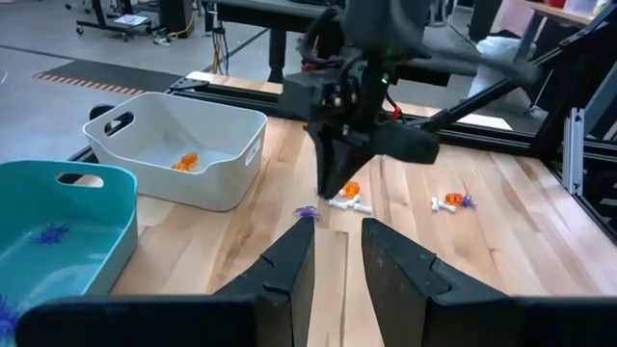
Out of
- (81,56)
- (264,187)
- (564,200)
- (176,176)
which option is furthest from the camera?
(81,56)

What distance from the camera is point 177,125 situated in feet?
1.567

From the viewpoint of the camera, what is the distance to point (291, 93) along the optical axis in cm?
26.9

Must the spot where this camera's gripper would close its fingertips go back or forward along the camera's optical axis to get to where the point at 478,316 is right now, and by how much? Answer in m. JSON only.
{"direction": "back", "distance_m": 0.064}

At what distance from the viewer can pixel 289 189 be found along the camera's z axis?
439 millimetres

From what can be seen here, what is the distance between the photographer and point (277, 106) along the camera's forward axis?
61.9 centimetres

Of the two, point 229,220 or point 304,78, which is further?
point 229,220

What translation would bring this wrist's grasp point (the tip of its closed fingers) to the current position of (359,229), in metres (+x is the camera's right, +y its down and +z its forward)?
(0.049, 0.048, 0.280)

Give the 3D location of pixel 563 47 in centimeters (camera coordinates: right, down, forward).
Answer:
(39.7, -20.2, 48.6)

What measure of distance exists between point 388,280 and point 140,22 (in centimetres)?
449.1

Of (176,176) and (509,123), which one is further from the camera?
(509,123)

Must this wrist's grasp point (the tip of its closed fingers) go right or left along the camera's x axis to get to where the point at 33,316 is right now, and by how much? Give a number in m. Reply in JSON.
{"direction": "left", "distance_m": 0.042}

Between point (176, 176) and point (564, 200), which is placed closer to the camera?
point (176, 176)

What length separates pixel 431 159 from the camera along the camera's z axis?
0.273 meters

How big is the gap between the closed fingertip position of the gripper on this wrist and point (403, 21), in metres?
0.173

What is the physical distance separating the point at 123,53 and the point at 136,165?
363.8 centimetres

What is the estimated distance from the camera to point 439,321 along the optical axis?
5.6 cm

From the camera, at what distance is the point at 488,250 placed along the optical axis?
0.385 metres

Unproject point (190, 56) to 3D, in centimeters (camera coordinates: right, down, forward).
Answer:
(-132.5, -131.5, 340.4)

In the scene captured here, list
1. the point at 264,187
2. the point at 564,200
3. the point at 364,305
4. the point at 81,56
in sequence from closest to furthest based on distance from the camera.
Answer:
the point at 364,305 < the point at 264,187 < the point at 564,200 < the point at 81,56

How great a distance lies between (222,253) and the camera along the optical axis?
338 mm

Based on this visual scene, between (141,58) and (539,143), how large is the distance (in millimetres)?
3621

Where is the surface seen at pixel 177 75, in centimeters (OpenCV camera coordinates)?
(-126.9, -95.8, 295.6)

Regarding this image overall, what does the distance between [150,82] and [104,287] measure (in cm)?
294.9

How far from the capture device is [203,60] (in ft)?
11.051

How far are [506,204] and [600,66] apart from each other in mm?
271

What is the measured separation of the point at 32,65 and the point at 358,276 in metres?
3.737
